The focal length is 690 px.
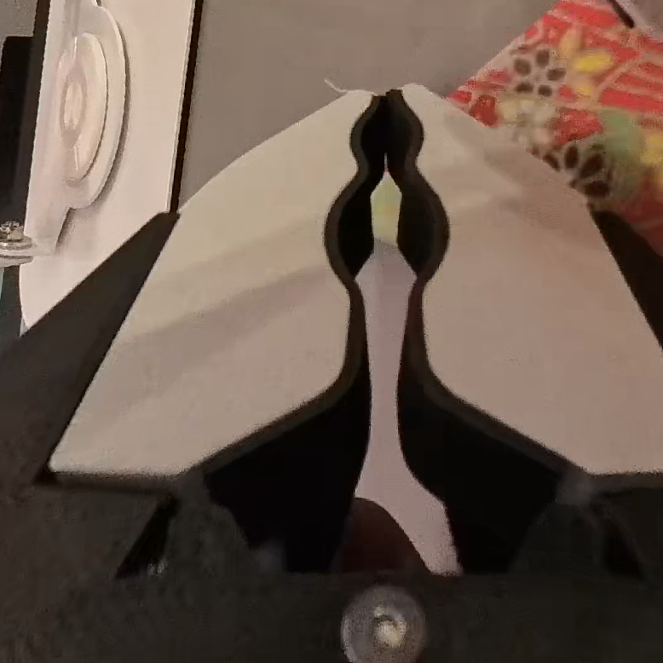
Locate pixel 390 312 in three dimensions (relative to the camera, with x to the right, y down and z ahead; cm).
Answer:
(1.4, -0.6, 15.5)

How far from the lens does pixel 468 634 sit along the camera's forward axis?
55 mm

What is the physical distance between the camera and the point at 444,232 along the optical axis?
0.294 feet

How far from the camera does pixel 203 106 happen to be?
22.1 centimetres

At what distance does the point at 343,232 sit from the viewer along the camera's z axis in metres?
0.095

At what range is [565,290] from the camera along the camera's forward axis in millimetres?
81

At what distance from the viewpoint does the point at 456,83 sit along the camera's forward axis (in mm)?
132

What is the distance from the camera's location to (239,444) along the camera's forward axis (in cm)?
7.1

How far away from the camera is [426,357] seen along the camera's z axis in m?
0.076

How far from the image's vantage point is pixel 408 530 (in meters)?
0.158
